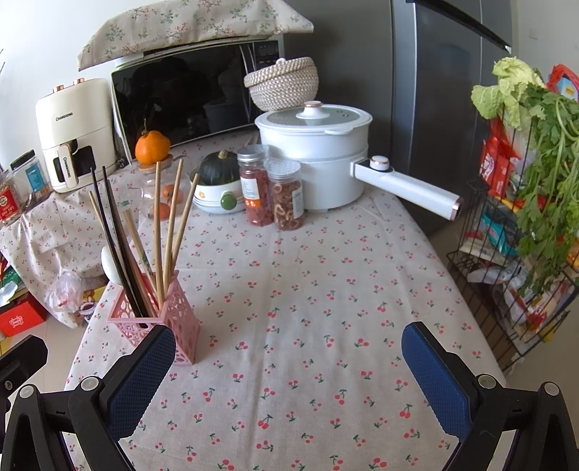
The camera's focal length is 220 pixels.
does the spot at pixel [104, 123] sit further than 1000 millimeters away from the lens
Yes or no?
No
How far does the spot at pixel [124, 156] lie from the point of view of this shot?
63.4 centimeters
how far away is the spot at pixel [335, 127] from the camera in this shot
41.5 centimeters
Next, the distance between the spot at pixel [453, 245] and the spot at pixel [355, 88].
63.2 centimeters
